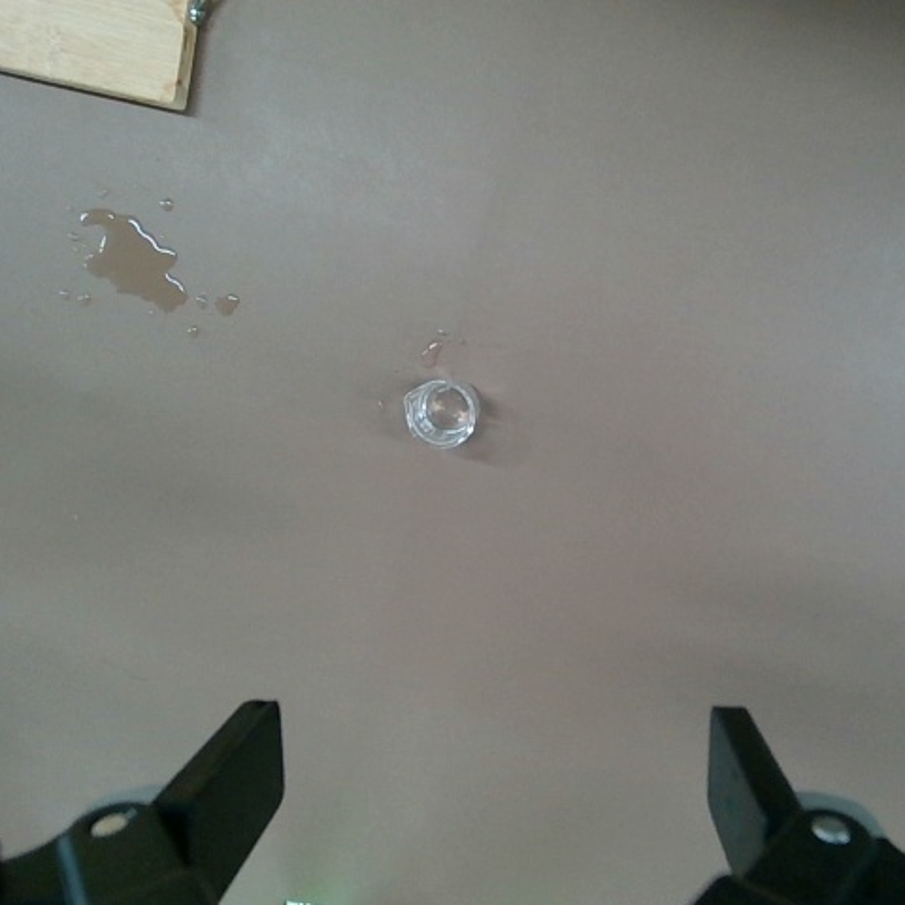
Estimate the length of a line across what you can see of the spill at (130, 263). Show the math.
Physical size ≈ 4.8 cm
Edges: (117, 285), (149, 234)
Apparent size = √((149 − 117)² + (285 − 234)²) = 60 px
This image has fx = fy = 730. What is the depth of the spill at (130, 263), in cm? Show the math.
Depth = focal length × physical size / apparent size = 730 × 4.8 / 60 = 58.4 cm
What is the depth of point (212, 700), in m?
0.62
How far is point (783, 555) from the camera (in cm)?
57.9
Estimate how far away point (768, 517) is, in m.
0.57
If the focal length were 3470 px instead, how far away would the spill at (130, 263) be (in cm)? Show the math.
Depth = focal length × physical size / apparent size = 3470 × 4.8 / 60 = 277.6 cm
